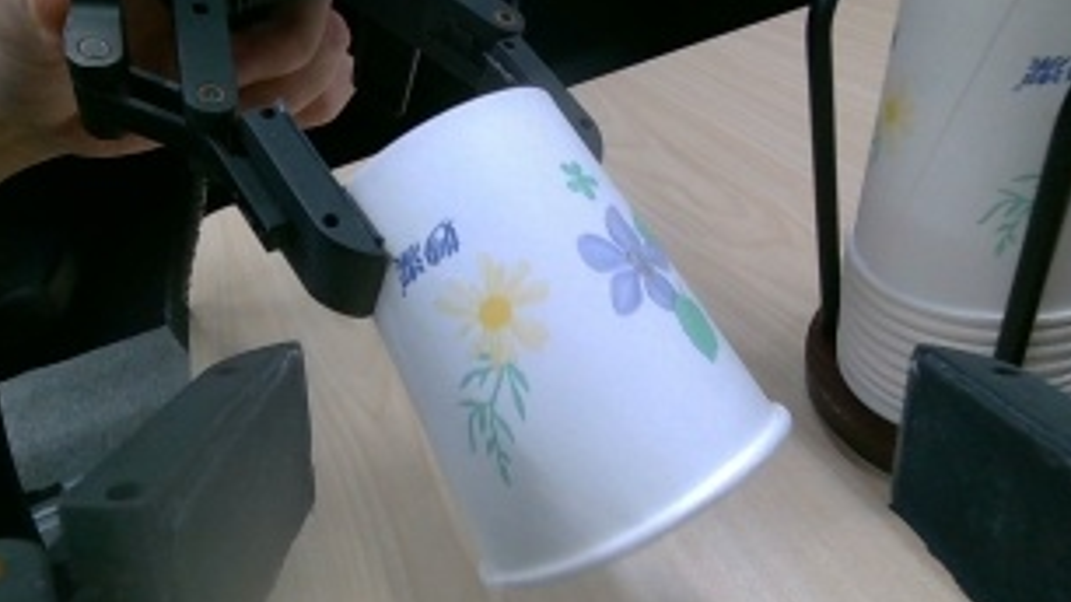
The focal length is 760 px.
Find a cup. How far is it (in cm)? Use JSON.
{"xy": [565, 327], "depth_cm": 13.1}
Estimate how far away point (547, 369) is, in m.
0.130
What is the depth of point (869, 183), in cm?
20.0
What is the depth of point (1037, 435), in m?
0.068
